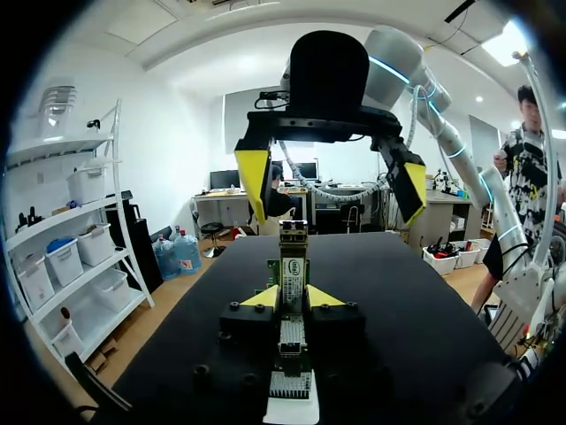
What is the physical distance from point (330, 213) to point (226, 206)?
5.917ft

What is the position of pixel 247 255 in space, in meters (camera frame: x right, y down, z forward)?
(-0.154, 0.134, 0.620)

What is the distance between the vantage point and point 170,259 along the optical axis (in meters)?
1.633

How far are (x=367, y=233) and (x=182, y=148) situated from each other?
2742 millimetres

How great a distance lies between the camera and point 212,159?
3137mm

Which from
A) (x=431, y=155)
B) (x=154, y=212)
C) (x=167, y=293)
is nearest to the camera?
(x=167, y=293)

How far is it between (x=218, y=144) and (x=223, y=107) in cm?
74.8

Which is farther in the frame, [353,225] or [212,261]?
[353,225]

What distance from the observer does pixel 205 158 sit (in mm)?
2949

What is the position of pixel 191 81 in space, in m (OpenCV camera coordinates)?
(-1.670, -2.240, 2.156)

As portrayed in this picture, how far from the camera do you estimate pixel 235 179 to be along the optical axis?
309.1cm

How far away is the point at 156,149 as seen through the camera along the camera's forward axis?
5.943ft

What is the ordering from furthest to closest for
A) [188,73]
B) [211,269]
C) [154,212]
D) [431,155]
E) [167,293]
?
1. [431,155]
2. [188,73]
3. [154,212]
4. [167,293]
5. [211,269]

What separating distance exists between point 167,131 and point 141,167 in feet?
2.320

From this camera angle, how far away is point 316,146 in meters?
2.881

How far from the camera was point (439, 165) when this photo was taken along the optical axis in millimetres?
2525

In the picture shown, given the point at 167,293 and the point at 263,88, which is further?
the point at 263,88

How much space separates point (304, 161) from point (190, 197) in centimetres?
192.6

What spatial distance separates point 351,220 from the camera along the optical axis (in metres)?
2.233

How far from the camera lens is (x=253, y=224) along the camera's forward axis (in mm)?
1861

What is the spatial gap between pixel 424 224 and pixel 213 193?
2946mm

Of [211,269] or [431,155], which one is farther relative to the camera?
[431,155]

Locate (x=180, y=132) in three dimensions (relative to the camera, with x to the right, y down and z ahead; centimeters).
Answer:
(-166.5, -126.3, 222.9)
